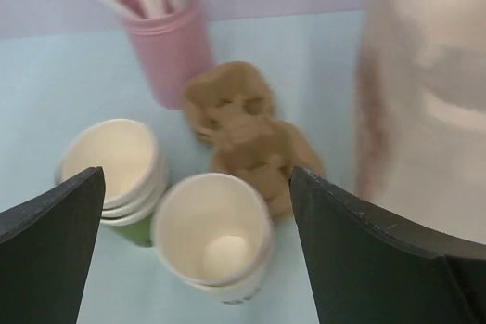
- Imagine arms parked at each side of the frame. Which arm, right or left, would need to stretch less to reach the green cup at [141, 233]?
= left
- Panning which way, left or right, would be a mistake if you want the green cup at [141, 233] centred in the shot?
= right
